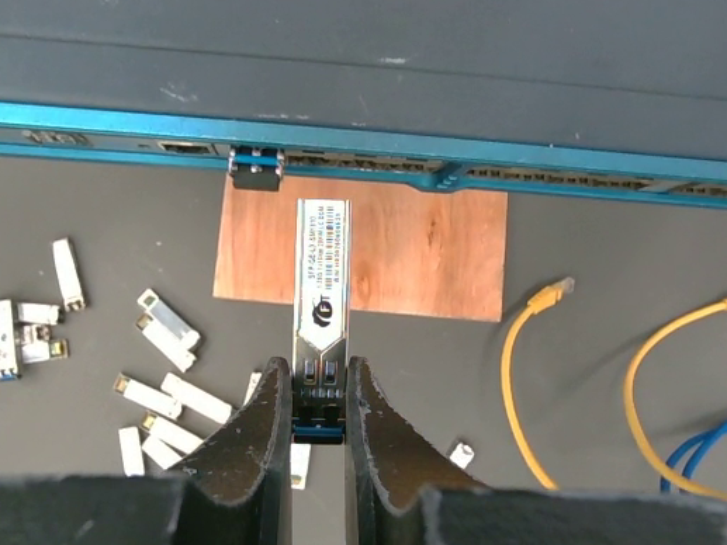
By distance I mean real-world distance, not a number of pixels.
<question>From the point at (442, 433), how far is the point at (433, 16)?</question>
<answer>346 millimetres</answer>
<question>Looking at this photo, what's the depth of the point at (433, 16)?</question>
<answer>138 millimetres</answer>
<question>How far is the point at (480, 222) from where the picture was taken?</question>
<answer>438 millimetres</answer>
